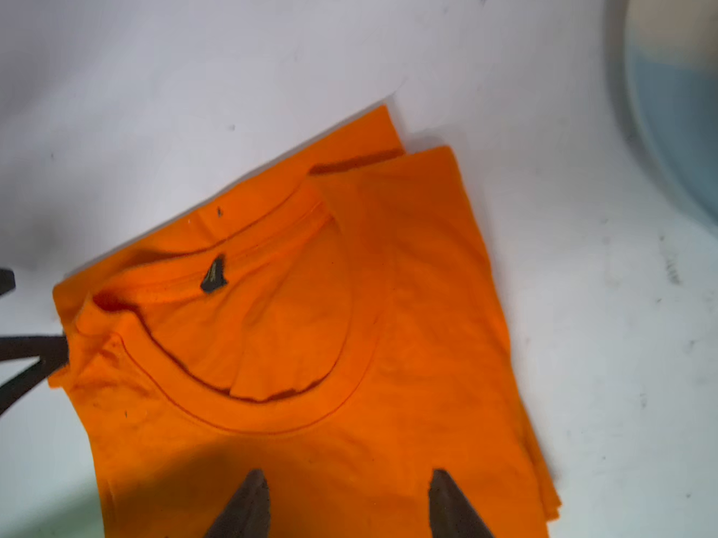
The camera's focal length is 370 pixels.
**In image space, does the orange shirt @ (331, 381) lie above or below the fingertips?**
The orange shirt @ (331, 381) appears above the fingertips in the photo.

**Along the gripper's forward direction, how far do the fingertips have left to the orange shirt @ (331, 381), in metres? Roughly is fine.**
Something like 0.09 metres.

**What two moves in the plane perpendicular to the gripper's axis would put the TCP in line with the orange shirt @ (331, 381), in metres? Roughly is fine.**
Go 0.01 metres left and 0.04 metres down.

